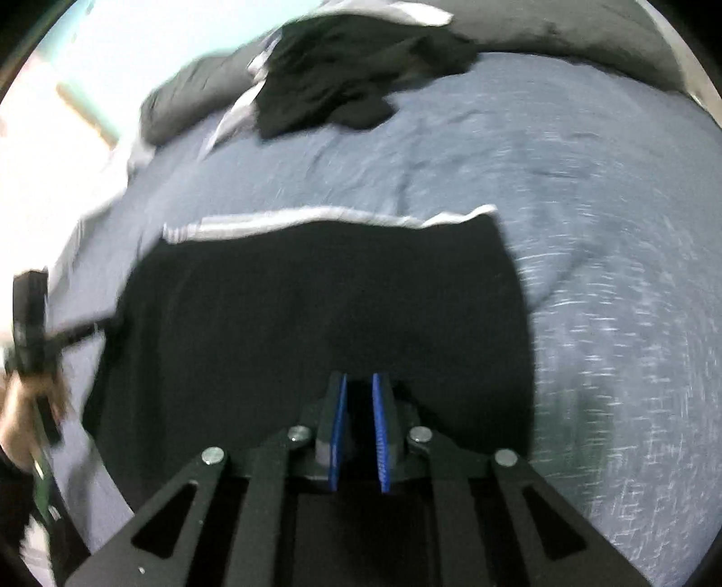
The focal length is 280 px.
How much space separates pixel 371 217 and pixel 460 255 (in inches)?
3.28

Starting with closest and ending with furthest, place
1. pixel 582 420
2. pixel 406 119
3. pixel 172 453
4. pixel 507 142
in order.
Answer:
pixel 582 420, pixel 172 453, pixel 507 142, pixel 406 119

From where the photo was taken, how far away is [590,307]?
130 millimetres

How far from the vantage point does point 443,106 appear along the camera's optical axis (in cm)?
27.7

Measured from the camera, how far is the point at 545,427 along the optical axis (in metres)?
0.12

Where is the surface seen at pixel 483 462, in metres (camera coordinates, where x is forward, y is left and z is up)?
(0.069, -0.037, -0.045)

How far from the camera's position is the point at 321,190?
25.5cm

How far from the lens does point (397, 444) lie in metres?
0.08

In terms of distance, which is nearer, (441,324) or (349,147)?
(441,324)

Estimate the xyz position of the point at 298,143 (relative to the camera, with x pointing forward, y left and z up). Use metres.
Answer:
(0.324, 0.087, 0.232)

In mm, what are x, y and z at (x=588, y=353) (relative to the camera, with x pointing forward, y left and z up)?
(121, -134, -24)

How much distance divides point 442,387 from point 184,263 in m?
0.27

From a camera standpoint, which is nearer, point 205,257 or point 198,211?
point 205,257

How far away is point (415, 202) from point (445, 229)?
0.150 feet

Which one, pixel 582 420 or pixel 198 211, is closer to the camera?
pixel 582 420

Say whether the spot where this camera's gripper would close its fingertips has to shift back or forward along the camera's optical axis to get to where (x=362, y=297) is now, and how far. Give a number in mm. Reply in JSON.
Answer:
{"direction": "forward", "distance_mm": 37}

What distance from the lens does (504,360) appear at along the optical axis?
0.13m

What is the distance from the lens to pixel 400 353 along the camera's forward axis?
0.483 ft

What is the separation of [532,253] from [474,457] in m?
0.14

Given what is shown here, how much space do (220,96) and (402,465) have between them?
3.068 feet

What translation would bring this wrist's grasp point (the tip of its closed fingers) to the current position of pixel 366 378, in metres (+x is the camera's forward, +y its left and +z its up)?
(0.016, -0.002, 0.001)

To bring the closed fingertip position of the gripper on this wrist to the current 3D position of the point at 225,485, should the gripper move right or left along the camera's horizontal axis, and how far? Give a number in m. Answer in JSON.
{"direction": "left", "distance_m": 0.038}

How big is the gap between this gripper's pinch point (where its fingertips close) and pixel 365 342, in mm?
32

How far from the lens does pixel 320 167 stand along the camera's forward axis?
28.0cm

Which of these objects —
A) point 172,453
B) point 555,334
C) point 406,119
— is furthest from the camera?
point 406,119

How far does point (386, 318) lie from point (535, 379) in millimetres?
92

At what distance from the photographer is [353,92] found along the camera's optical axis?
29.8 cm
